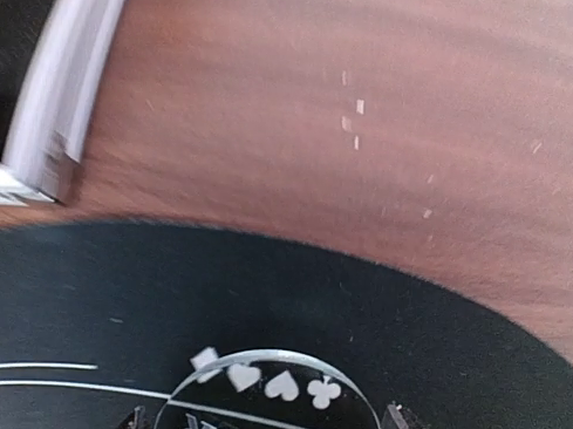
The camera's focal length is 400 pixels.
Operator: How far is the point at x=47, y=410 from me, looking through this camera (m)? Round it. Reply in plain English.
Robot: Along the camera's viewing axis, the point at x=47, y=410 is 0.10 metres out.
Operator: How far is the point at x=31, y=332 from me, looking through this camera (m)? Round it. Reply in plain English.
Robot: Along the camera's viewing axis, the point at x=31, y=332 is 0.10 metres out.
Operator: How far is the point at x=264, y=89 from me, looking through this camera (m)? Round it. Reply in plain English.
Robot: Along the camera's viewing axis, the point at x=264, y=89 is 0.13 metres out.
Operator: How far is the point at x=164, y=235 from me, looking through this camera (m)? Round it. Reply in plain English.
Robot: Along the camera's viewing axis, the point at x=164, y=235 is 0.11 metres out.
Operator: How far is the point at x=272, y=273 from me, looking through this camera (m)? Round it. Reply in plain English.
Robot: Along the camera's viewing axis, the point at x=272, y=273 is 0.11 metres out.
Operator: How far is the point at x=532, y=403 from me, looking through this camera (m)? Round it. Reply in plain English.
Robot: Along the camera's viewing axis, the point at x=532, y=403 is 0.10 metres out.
